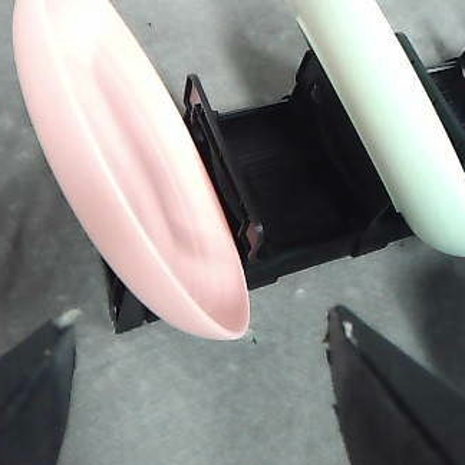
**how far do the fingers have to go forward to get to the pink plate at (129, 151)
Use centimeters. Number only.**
24.4

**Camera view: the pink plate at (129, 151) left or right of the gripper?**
left

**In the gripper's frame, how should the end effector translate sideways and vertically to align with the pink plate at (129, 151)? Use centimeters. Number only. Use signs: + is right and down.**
(-4.3, 4.6)

